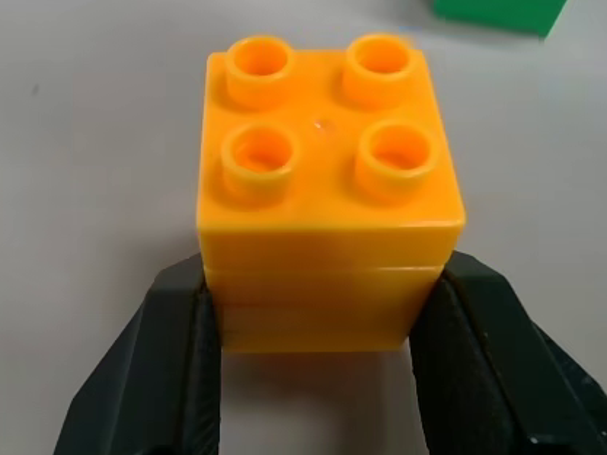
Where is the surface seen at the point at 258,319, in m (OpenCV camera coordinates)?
(-0.007, 0.014, 0.086)

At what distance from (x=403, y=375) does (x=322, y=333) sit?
17 millimetres

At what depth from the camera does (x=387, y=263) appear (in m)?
0.077

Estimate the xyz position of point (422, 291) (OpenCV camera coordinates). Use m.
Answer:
(0.017, 0.009, 0.082)

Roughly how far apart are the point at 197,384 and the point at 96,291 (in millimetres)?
47

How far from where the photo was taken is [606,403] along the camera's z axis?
0.064m

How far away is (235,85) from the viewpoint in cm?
8.2

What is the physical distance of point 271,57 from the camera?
87 mm

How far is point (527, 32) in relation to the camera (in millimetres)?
171

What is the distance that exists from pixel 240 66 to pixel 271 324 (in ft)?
0.129

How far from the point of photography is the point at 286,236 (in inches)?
2.83

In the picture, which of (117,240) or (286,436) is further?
(117,240)

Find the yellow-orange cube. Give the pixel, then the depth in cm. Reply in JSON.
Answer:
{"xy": [328, 198], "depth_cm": 7.4}

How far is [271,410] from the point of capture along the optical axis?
9.2 cm

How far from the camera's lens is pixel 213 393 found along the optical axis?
7.7 cm

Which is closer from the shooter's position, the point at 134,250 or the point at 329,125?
the point at 329,125
